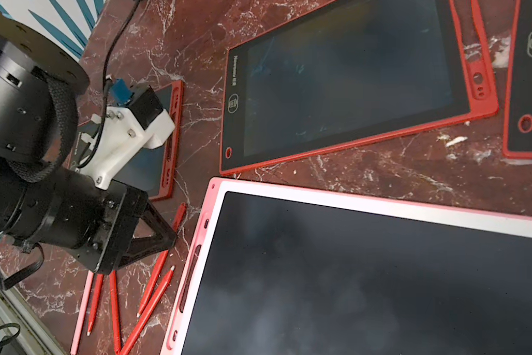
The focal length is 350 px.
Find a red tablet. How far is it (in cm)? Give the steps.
Position in the image: (377, 69)
Edges: (225, 87), (483, 27)
Span in pixels = sqrt((483 - 225)^2 + (87 - 27)^2) = 265 px
Physical span: about 22.3 cm
Depth = focal length * physical span / span in pixels = 350 * 22.3 / 265 = 29.5 cm
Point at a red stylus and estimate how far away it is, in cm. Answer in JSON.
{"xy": [115, 295], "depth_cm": 38.5}
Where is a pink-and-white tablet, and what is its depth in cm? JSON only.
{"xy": [335, 291], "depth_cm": 24.9}
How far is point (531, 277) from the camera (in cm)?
19.1
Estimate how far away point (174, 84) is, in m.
0.44
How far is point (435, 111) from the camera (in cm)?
24.7
